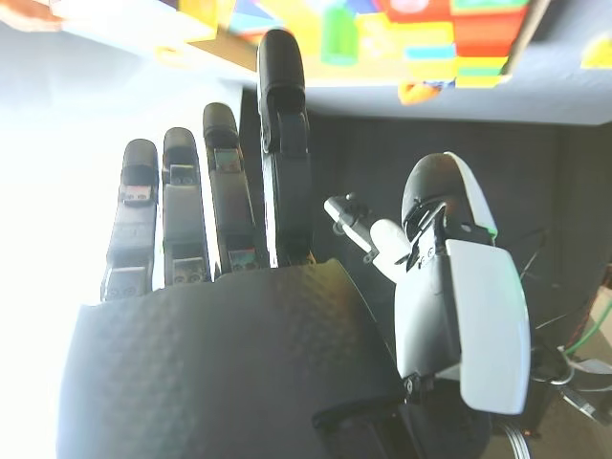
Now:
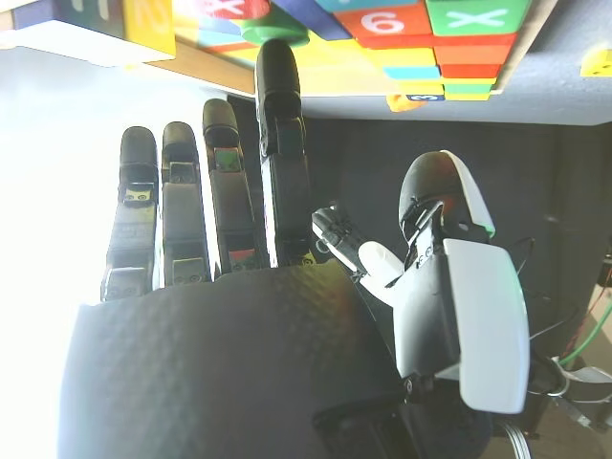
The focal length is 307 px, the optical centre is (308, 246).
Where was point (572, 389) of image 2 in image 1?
[576, 378]
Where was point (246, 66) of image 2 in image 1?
hidden
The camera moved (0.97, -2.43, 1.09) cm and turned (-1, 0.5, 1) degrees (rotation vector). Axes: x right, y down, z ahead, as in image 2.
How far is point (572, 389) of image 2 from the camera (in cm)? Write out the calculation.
Match in image 1: (576, 378)
Lens distortion: too large to triangulate
Depth ≈ 41.1 cm
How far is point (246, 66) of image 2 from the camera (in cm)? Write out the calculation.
Match in image 1: hidden, so can't triangulate
Depth ≈ 29.5 cm
